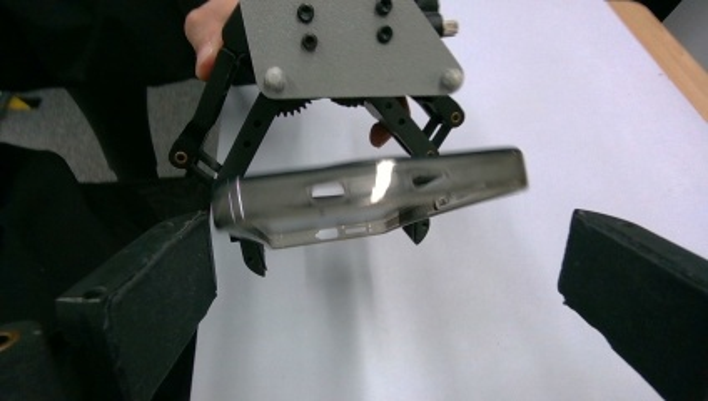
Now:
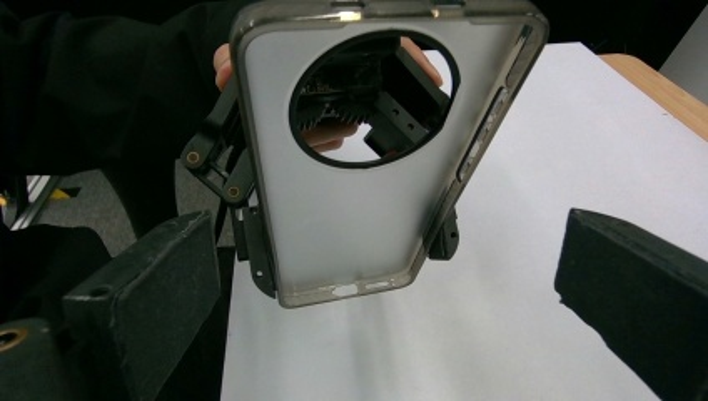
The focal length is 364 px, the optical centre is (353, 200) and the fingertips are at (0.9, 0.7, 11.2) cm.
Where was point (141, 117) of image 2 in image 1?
[105, 34]
